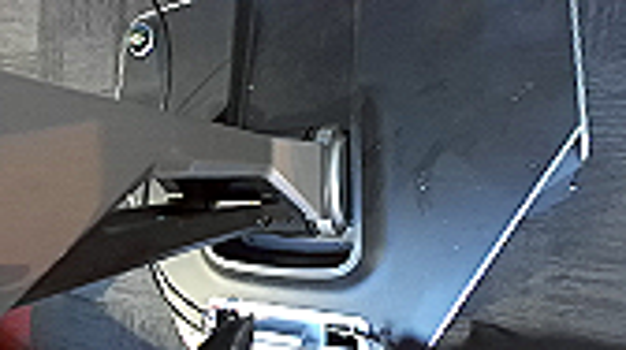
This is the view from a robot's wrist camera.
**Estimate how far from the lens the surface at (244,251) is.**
461 millimetres

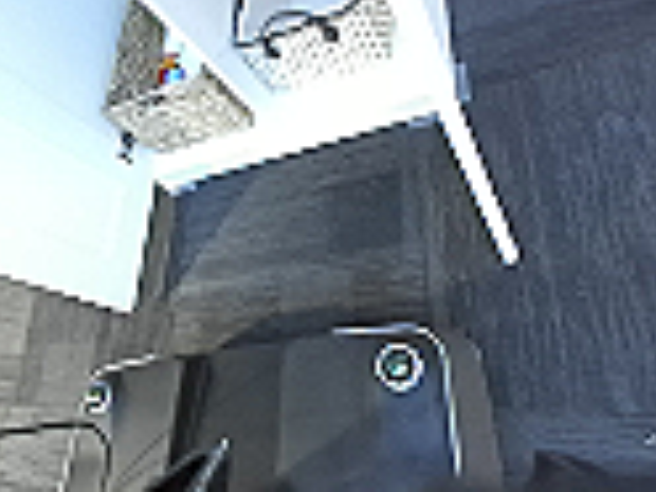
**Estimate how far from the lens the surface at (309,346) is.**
661 millimetres

